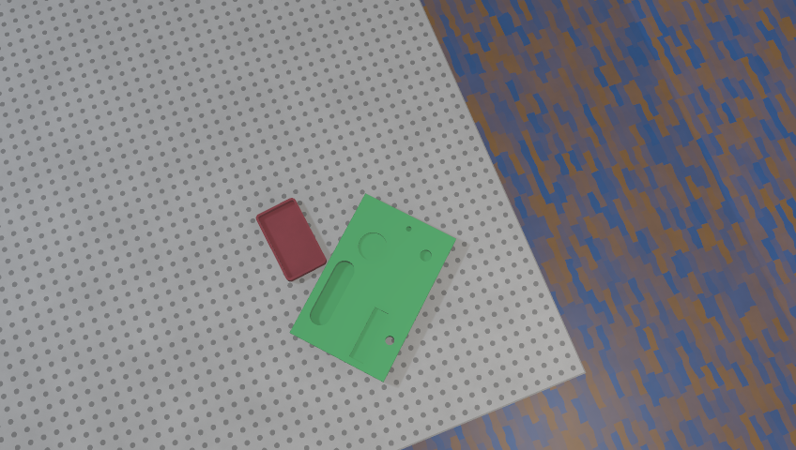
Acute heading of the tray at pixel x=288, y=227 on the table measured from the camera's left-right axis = 62 degrees
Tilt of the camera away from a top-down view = 13 degrees
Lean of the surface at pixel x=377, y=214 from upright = 90 degrees
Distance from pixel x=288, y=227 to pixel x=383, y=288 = 15 cm
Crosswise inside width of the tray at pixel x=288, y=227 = 5 cm
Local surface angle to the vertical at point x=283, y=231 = 90 degrees
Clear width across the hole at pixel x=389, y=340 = 1 cm
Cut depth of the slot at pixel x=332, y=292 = 1 cm
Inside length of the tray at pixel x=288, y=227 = 9 cm
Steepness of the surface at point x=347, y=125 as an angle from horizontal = 0 degrees
